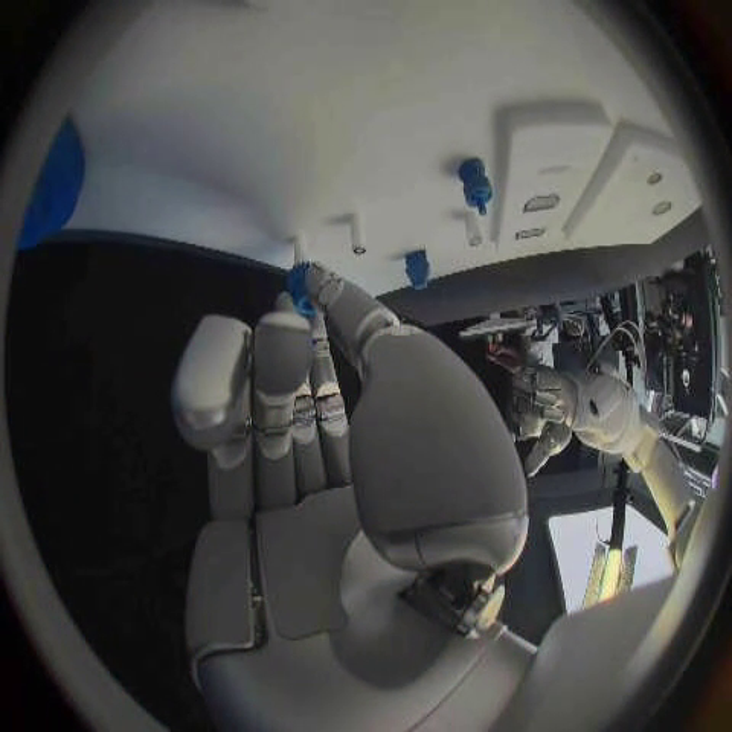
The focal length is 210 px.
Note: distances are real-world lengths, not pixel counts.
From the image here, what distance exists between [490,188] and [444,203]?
3.3cm

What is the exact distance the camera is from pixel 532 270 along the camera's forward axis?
0.196 meters

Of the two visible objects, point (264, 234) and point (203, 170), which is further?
point (264, 234)

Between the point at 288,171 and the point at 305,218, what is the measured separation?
0.109 ft

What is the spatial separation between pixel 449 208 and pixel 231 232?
0.427 feet

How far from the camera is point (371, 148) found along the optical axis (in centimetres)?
6.5

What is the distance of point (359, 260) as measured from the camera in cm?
16.2

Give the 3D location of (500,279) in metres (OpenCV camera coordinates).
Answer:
(0.191, -0.093, 0.231)

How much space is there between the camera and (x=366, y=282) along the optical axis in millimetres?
215

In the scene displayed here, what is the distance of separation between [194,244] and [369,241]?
0.387 feet

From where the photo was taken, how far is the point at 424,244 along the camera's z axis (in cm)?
14.7

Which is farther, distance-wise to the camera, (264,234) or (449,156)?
(264,234)

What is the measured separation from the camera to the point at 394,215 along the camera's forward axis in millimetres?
111

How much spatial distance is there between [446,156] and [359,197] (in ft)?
0.152

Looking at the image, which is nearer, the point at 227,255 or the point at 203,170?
the point at 203,170

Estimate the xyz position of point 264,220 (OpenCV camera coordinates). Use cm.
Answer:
(-5.3, -6.4, 9.5)

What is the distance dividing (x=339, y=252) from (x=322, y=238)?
0.077 feet

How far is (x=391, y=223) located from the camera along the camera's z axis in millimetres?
119

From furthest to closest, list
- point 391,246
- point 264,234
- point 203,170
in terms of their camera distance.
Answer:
point 391,246 > point 264,234 > point 203,170

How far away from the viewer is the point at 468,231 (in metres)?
0.109

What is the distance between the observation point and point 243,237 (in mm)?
103

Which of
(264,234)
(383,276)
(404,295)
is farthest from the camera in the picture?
(404,295)

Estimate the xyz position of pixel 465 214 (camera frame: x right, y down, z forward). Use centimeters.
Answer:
(6.7, -7.7, 10.7)
